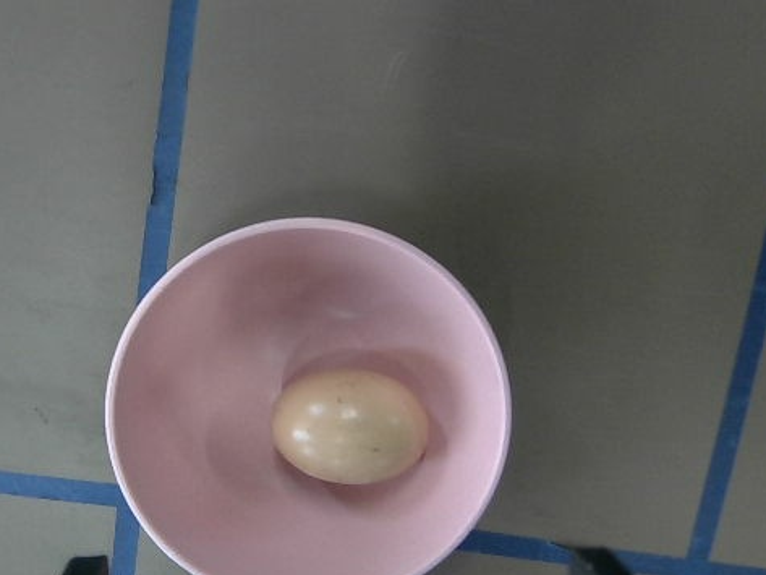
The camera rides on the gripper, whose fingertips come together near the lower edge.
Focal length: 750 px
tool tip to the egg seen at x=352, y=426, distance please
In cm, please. 11.0 centimetres
